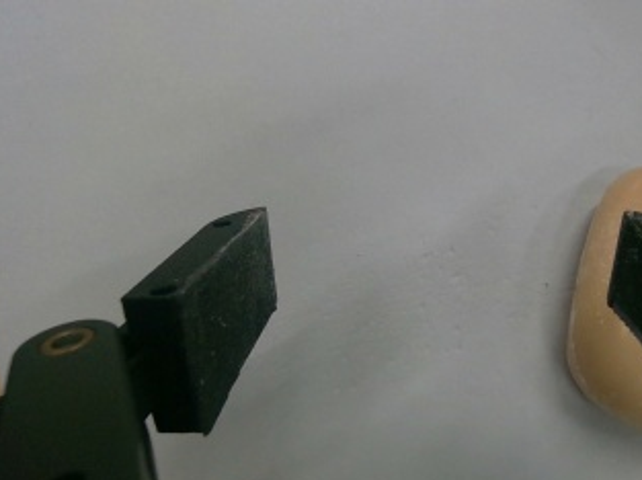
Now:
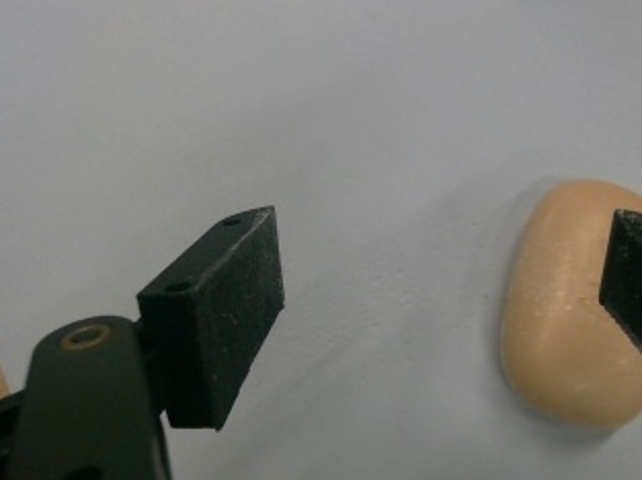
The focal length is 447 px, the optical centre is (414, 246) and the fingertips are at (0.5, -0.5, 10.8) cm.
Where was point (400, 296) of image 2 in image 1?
[452, 276]
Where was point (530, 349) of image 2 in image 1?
[608, 341]
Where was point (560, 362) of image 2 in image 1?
[640, 359]
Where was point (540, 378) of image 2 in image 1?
[620, 374]
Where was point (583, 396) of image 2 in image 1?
out of view
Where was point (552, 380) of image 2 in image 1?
[634, 378]
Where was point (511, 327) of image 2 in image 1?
[583, 316]
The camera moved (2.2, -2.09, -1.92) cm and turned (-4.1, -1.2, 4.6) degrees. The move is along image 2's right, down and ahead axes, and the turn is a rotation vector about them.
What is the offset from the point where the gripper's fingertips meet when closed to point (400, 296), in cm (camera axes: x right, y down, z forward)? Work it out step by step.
Same point in image 1: (452, 276)
Lens distortion: small
Corrected for the turn = (452, 276) rotated by (4.1, 1.2, -4.6) degrees = (462, 241)
Disparity in x = 462 - 400 = 62 px
Pixels from centre = 462 - 414 = 48 px
Depth = (focal length * move right - pixels from centre * move ahead) / disparity = (447 * 2.2 - 48 * (-1.92)) / 62 = (983.4 - (-92.16)) / 62 = 1075.56 / 62 = 17.3 cm
Right of the camera = (x - centre x) * depth / focal length = (400 - 414) * 17.3 / 447 = -0.5 cm
Down from the camera = (y - centre y) * depth / focal length = (296 - 246) * 17.3 / 447 = 1.9 cm
From the fingertips = (right, down, depth) - fingertips = (-0.5, 1.9, 17.3) - (0.5, -0.5, 10.8) = (-1.0, 2.4, 6.5) cm
Between the fingers? no
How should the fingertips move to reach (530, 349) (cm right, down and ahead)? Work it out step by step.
Same point in image 1: (608, 341)
Lens distortion: small
Corrected for the turn = (608, 341) rotated by (4.1, 1.2, -4.6) degrees = (623, 293)
Disparity in x = 623 - 530 = 93 px
Pixels from centre = 623 - 414 = 209 px
Depth = (focal length * move right - pixels from centre * move ahead) / disparity = (447 * 2.2 - 209 * (-1.92)) / 93 = (983.4 - (-401.28)) / 93 = 1384.68 / 93 = 14.9 cm
Right of the camera = (x - centre x) * depth / focal length = (530 - 414) * 14.9 / 447 = 3.9 cm
Down from the camera = (y - centre y) * depth / focal length = (349 - 246) * 14.9 / 447 = 3.4 cm
From the fingertips = (right, down, depth) - fingertips = (3.9, 3.4, 14.9) - (0.5, -0.5, 10.8) = (3.4, 3.9, 4.1) cm
Between the fingers? no
